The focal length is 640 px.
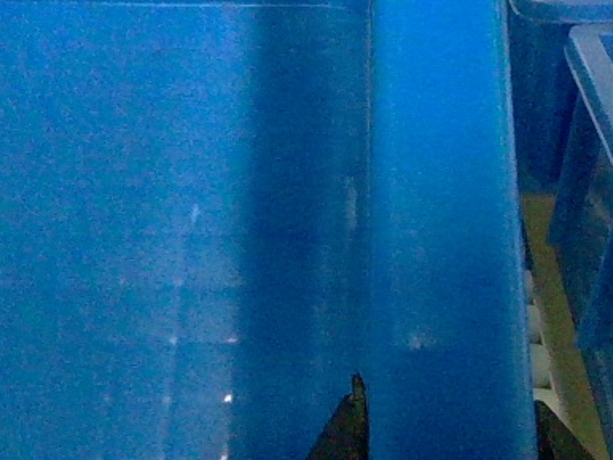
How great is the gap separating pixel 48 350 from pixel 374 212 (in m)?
0.187

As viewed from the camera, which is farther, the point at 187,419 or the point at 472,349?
the point at 187,419

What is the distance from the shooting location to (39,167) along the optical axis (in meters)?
0.262

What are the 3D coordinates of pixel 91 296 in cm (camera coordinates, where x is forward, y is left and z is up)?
(23.7, 7.7, -2.4)

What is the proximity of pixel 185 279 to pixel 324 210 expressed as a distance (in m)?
0.068

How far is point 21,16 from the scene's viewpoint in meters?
0.292

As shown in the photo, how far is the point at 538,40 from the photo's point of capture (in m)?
0.383

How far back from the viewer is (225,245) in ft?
0.803

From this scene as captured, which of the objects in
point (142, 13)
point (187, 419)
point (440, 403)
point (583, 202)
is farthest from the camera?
point (583, 202)

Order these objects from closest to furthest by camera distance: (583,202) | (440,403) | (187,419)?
(440,403) → (187,419) → (583,202)

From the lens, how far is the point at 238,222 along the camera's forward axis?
0.819 feet

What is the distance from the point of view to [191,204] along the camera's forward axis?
0.251m

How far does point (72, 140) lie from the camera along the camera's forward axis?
264mm

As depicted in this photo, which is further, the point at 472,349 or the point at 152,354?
the point at 152,354

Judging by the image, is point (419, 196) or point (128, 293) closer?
point (419, 196)

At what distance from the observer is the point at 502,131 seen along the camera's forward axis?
7.9 cm

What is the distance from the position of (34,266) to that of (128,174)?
1.90 inches

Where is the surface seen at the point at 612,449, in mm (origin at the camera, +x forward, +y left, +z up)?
(345, -175, -127)

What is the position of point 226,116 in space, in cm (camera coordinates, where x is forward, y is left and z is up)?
(26.2, 3.1, 4.5)

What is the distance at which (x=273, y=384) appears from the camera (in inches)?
8.77

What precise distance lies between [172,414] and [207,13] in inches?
6.44

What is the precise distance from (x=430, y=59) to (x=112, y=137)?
202mm
